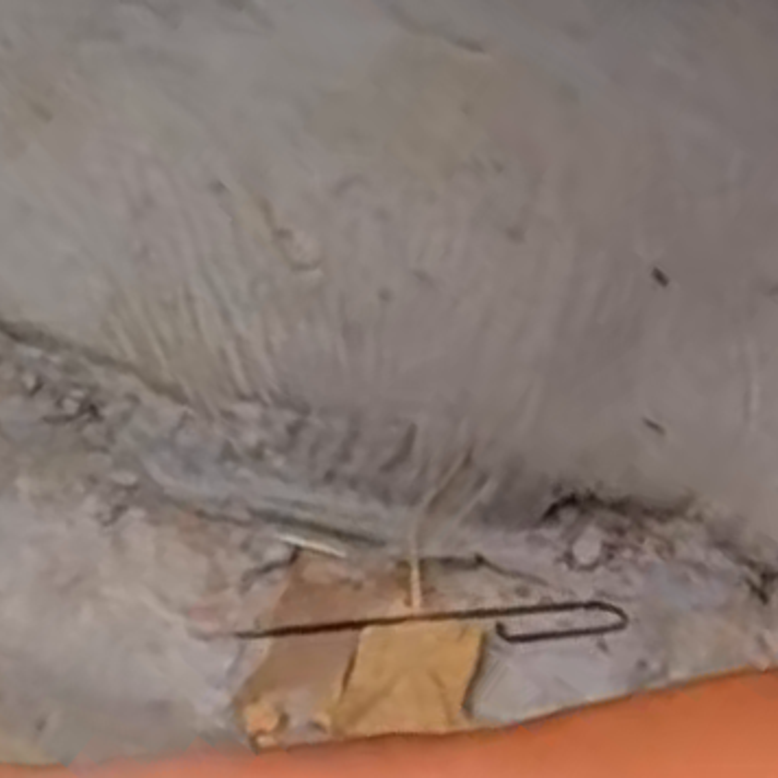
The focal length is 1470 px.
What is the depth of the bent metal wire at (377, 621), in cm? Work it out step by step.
Endpoints: (245, 639), (626, 611)
Real size: about 16.1 cm
Apparent size = sqrt((626 - 245)^2 + (639 - 611)^2) = 382 px
Depth = focal length * real size / apparent size = 1470 * 16.1 / 382 = 62.0 cm
